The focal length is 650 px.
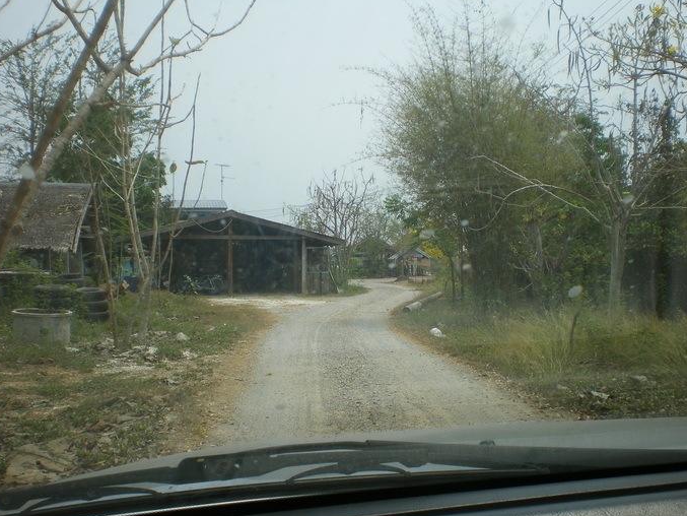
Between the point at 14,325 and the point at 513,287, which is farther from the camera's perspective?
the point at 513,287

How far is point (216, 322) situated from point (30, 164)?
460 inches

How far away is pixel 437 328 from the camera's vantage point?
46.3 ft

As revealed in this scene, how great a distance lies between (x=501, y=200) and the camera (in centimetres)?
1403

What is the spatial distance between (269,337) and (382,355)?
11.5 ft

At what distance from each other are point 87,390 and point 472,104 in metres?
10.1

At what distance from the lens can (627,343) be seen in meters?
8.47

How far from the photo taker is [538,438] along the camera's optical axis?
375cm

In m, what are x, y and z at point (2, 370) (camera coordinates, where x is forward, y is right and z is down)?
(8.72, -4.56, 1.50)

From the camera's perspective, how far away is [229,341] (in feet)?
41.1

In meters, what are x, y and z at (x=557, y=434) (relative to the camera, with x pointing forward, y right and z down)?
(3.90, 1.28, 1.06)

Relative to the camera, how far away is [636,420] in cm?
440

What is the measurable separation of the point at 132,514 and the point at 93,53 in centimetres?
366

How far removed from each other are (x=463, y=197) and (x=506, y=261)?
72.0 inches

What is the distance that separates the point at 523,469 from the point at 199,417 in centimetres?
445

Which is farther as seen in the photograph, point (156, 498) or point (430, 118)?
point (430, 118)

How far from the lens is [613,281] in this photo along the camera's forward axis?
1108 centimetres

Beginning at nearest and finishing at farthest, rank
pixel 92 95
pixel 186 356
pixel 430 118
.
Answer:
pixel 92 95 < pixel 186 356 < pixel 430 118

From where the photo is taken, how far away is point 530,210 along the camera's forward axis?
1525 centimetres

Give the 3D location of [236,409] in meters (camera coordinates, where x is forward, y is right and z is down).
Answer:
(7.05, -1.15, 1.64)

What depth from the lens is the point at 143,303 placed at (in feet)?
42.4

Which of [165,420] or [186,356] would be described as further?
[186,356]

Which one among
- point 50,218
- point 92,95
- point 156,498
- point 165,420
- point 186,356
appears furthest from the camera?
point 50,218
